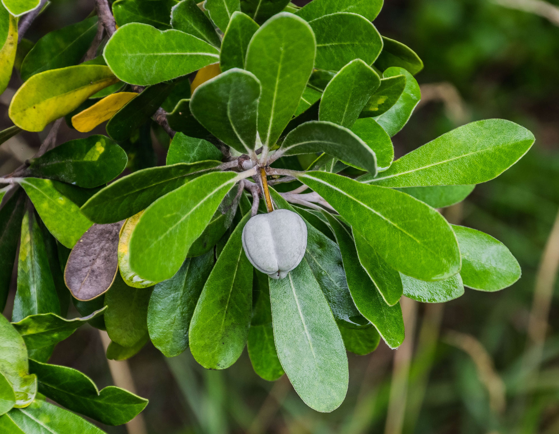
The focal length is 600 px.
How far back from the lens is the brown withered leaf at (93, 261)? 17.6 centimeters
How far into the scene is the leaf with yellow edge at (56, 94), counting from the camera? 17.2 centimeters
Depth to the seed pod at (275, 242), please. 16.4 centimeters
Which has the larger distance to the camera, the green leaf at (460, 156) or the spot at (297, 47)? The green leaf at (460, 156)
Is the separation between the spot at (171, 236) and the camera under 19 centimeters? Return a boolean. True
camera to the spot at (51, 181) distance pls 19.0 centimeters
